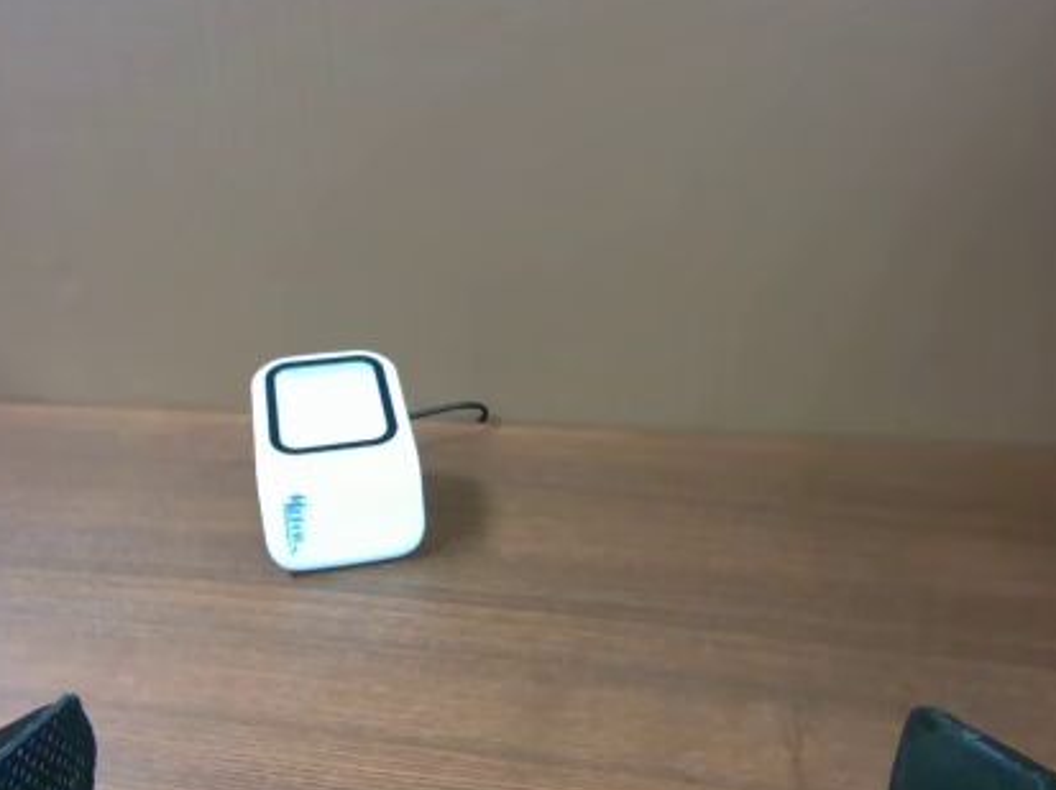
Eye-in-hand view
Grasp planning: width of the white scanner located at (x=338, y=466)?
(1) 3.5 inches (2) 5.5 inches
1

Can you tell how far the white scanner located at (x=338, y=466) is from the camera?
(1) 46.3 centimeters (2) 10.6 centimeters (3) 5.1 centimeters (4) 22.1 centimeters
1

